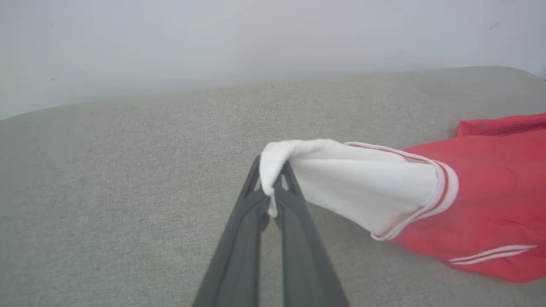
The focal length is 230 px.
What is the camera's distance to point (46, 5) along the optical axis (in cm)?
37.5

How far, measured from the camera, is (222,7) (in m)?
0.430

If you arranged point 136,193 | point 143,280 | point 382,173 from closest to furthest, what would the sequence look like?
point 382,173 < point 143,280 < point 136,193

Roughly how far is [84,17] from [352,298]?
0.592 meters

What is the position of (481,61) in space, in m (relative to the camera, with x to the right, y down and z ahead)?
(0.653, -0.288, 0.656)

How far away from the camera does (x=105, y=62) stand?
1.556ft

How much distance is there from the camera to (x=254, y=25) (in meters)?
0.467

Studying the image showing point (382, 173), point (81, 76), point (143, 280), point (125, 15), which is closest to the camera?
point (382, 173)

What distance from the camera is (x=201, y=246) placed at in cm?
20.7

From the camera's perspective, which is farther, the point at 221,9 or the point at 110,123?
the point at 221,9

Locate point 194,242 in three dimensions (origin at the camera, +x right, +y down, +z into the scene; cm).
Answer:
(-7.0, 8.0, 20.9)

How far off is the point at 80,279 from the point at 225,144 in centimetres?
17.9

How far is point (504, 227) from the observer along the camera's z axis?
0.171m

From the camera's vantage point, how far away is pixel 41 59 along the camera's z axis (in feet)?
1.458

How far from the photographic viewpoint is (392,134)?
29.6cm

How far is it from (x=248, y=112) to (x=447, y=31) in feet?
2.000

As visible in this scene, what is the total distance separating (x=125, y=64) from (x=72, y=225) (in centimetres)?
39.4

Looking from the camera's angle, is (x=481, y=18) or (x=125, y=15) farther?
(x=481, y=18)

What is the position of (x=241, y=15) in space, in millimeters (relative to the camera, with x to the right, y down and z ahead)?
(-65, -278, 447)

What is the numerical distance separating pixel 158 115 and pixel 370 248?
0.308m

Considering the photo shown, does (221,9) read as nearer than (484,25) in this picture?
Yes

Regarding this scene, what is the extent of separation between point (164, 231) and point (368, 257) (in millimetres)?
186

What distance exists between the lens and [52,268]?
0.638 feet
